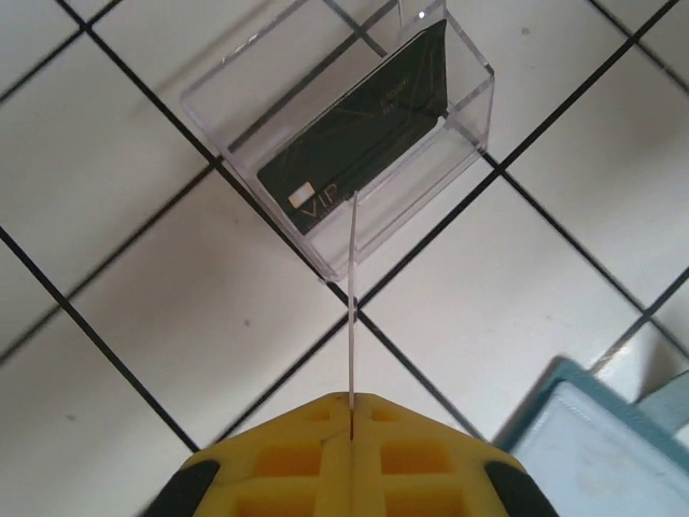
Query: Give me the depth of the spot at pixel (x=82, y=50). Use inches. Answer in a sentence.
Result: The spot at pixel (x=82, y=50) is at a depth of 8.5 inches.
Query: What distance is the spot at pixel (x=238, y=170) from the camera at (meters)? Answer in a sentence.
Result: The camera is separated from the spot at pixel (x=238, y=170) by 0.210 meters.
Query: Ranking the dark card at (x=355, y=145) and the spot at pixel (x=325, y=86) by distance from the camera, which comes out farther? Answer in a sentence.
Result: Of the dark card at (x=355, y=145) and the spot at pixel (x=325, y=86), the one farther from the camera is the spot at pixel (x=325, y=86).
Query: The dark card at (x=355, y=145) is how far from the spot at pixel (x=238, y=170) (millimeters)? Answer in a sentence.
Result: The straight-line distance between the spot at pixel (x=238, y=170) and the dark card at (x=355, y=145) is 63 millimeters.
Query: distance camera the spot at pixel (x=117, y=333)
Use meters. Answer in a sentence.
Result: The spot at pixel (x=117, y=333) appears at a camera distance of 0.203 meters.
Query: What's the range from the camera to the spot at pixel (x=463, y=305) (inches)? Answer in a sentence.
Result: Looking through the camera, the spot at pixel (x=463, y=305) is about 8.1 inches away.
